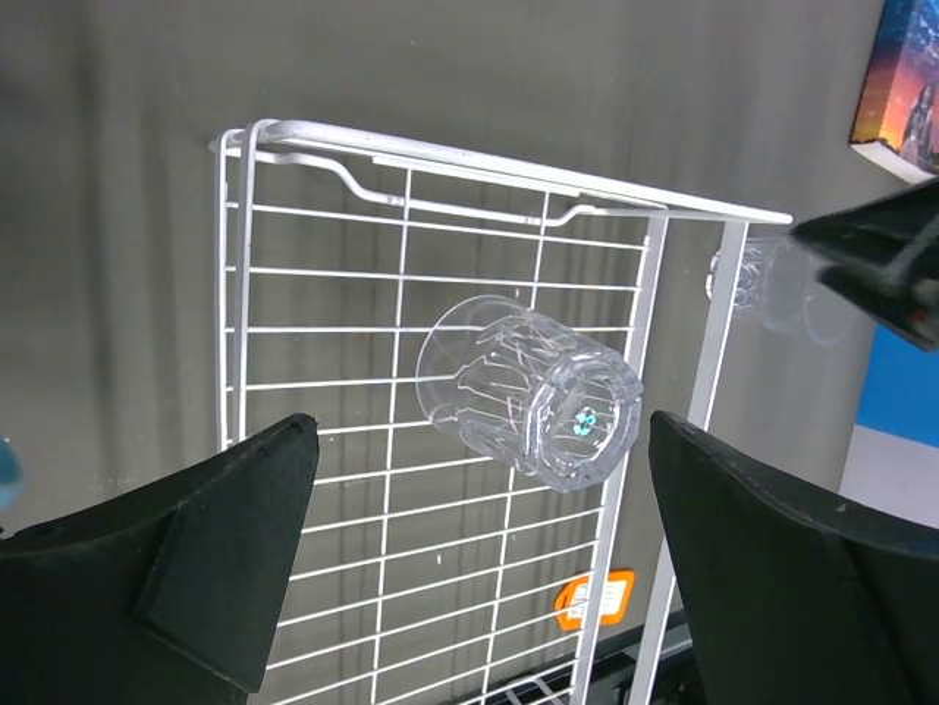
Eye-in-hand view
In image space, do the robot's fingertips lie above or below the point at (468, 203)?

The robot's fingertips appear below the point at (468, 203) in the photo.

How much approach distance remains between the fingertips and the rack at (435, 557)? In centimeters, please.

The rack at (435, 557): 6.1 centimeters.

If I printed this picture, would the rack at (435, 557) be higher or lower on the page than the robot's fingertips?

In the picture, the rack at (435, 557) appears lower than the robot's fingertips.

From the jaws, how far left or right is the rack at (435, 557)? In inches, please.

It comes to 1.2 inches left.

